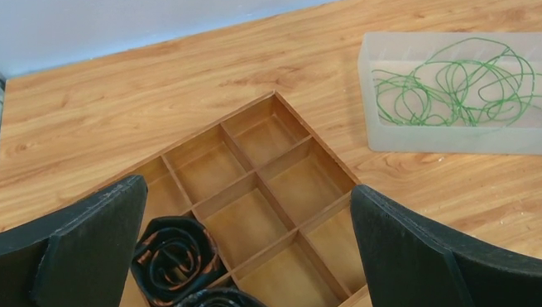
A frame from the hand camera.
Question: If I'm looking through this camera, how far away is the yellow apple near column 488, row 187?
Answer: I don't see a yellow apple.

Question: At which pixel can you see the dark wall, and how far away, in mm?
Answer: I can't answer that: there isn't a dark wall in the photo.

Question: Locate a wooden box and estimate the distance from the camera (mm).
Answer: column 280, row 181, 458 mm

